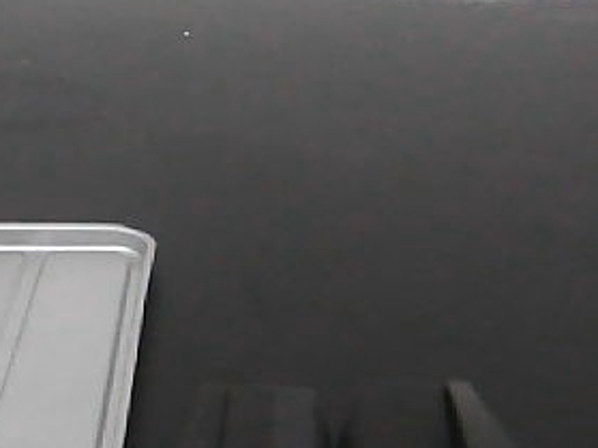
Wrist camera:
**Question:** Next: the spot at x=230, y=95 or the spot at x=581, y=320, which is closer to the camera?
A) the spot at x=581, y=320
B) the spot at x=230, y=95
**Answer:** A)

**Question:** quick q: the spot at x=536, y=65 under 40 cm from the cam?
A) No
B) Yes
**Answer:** A)

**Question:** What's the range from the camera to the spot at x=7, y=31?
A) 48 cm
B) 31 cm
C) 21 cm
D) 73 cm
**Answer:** D)

